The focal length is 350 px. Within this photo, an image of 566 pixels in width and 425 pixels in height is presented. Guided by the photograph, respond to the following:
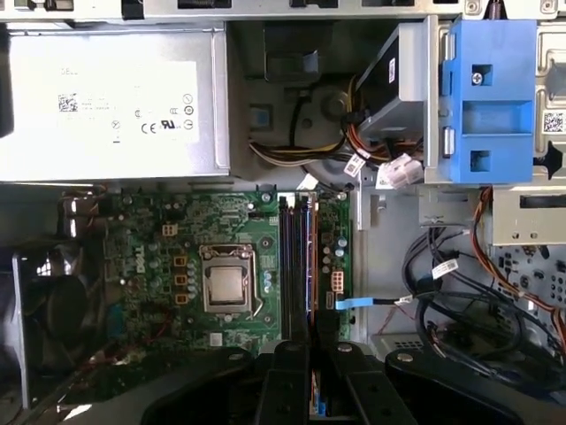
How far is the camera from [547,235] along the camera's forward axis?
191mm

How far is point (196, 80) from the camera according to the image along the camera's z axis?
7.32 inches

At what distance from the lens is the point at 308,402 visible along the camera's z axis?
83mm

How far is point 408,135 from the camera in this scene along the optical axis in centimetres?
31.1

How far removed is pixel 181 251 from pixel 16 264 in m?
0.154

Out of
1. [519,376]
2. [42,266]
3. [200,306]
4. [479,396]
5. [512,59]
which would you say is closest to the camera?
[479,396]

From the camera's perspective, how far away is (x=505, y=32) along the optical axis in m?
0.175

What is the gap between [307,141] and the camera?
339 millimetres

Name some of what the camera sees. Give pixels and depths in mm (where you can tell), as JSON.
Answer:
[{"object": "grey power supply", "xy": [107, 106], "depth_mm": 186}, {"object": "CPU socket", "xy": [227, 283], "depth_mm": 334}, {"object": "ram", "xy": [315, 257]}, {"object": "blue bracket", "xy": [491, 98], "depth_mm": 176}]

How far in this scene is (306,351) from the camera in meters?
0.113

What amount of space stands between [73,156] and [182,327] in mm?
210

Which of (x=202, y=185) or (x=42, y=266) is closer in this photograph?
(x=42, y=266)

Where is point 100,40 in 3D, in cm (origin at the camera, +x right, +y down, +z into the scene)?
(-9.7, -9.3, 18.4)

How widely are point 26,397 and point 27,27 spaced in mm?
201

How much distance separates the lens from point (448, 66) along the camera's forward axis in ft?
0.597

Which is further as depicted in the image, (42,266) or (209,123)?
(42,266)

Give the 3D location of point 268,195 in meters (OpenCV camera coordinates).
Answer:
(-0.014, -0.020, 0.334)

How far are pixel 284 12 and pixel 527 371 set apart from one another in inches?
12.57
